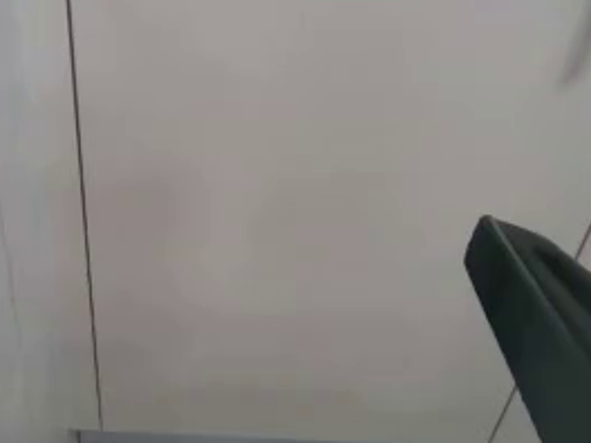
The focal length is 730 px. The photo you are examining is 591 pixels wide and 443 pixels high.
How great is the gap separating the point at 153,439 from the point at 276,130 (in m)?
0.443

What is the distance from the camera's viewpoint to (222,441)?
0.836 meters

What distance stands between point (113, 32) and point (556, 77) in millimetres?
303

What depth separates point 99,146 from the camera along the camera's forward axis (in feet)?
1.757

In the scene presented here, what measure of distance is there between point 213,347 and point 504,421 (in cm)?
31.6

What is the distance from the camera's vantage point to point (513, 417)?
778 mm

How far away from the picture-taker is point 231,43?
50.0cm

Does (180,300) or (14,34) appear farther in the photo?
(180,300)

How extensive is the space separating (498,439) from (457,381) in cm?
11.2

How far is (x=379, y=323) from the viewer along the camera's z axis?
674mm

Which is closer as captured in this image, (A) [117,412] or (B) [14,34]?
(B) [14,34]

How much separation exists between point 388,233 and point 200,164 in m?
0.165

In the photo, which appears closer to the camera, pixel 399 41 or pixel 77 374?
pixel 399 41

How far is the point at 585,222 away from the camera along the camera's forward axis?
63.2 centimetres

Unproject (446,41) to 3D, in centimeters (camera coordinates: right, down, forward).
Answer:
(9.5, -11.8, 51.9)

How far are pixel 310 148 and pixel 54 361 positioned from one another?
0.936 feet

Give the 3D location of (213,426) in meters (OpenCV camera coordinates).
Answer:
(-0.085, 0.212, 0.743)

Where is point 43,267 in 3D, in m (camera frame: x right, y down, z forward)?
(-0.201, 0.036, 0.560)

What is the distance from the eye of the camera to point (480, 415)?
0.766 m

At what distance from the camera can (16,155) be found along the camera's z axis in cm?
47.4

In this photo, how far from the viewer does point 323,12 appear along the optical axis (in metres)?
0.495
